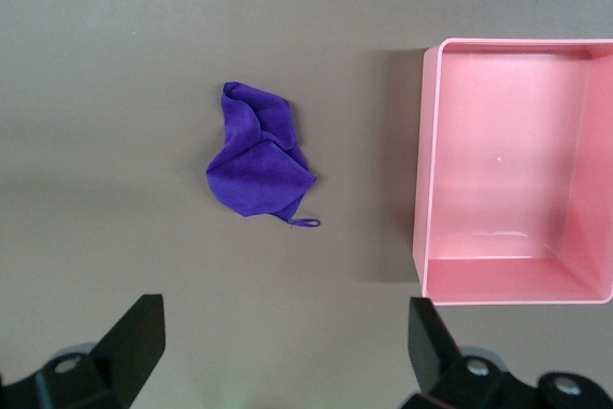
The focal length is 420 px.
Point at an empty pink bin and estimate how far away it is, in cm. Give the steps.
Position in the image: (429, 165)
Edge pixels: (527, 303), (542, 40)
Size in pixels = √((542 - 527)² + (303 - 40)²) = 263 px
True size ≈ 32.8 cm
Depth = focal length × true size / size in pixels = 420 × 32.8 / 263 = 52.4 cm
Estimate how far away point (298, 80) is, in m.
0.548
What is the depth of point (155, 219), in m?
0.593
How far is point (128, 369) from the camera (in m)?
0.121
